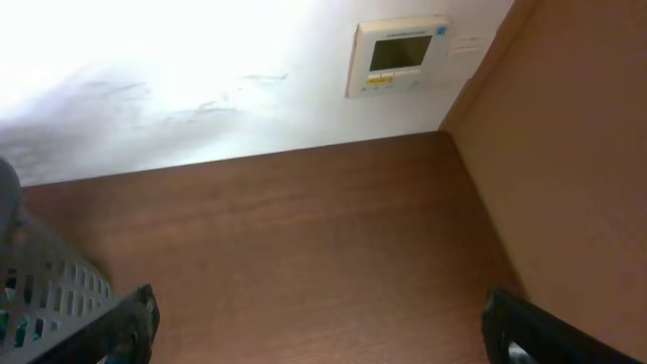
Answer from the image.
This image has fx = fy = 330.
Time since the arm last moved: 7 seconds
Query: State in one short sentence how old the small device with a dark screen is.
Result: I can't tell how old the device is from the photo.
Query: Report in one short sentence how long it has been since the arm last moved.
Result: It has been 7 seconds since the arm last moved.
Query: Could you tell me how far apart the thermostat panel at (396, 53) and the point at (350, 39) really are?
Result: Straight line: 2.8 inches.
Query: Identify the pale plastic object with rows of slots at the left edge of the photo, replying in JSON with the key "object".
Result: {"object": "basket"}
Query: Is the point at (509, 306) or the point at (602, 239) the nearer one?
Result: It's the point at (509, 306).
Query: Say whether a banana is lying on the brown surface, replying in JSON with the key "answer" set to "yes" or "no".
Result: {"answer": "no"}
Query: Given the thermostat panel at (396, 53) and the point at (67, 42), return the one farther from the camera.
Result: The thermostat panel at (396, 53), by depth.
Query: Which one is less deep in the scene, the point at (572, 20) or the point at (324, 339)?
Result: Closer: the point at (572, 20)
